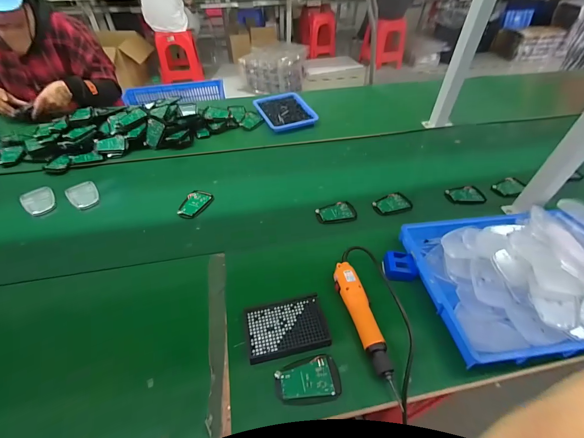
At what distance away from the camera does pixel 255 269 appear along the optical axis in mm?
713

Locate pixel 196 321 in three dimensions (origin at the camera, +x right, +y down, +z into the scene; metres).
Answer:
(-0.205, 0.219, 0.622)

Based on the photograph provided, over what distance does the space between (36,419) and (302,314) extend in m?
0.430

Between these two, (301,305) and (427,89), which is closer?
(301,305)

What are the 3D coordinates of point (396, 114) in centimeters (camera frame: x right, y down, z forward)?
(62.6, -62.9, 174.2)

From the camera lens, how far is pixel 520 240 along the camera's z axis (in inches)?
22.30

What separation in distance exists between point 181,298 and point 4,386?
28.0 cm

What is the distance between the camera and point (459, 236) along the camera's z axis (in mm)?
588

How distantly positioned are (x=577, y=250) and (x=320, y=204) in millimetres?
524

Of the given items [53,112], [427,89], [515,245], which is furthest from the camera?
[427,89]

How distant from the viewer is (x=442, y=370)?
512mm

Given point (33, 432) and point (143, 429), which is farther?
point (143, 429)

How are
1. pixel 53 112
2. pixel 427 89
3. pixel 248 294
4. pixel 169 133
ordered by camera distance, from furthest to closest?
pixel 427 89 > pixel 53 112 > pixel 169 133 > pixel 248 294

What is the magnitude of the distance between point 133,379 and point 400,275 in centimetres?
52.1

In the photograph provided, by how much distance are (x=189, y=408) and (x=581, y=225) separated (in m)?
0.895

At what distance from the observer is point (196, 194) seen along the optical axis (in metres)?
0.766

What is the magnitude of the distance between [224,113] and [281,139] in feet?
0.702

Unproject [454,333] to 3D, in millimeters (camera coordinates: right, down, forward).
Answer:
(266, 187, 474)

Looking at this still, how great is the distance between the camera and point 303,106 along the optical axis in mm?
1087

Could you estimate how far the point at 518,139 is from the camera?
3.184ft

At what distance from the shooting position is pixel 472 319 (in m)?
0.504

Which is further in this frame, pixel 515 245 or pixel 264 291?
pixel 264 291

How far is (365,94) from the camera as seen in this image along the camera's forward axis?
1791mm
